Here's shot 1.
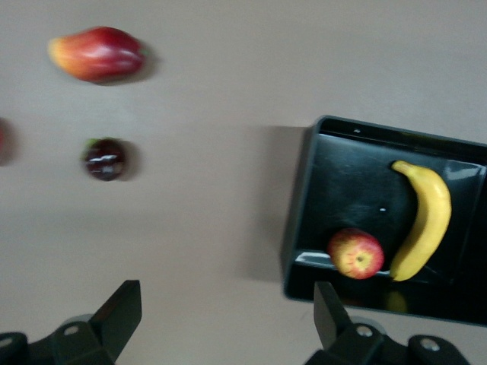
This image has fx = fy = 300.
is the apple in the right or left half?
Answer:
right
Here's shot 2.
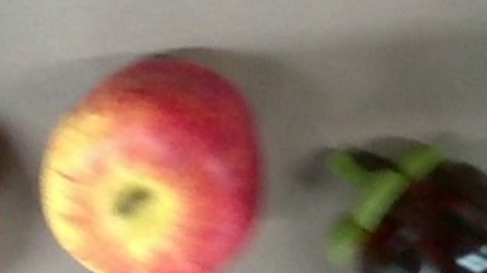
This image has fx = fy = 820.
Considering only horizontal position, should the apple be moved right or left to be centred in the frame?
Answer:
right
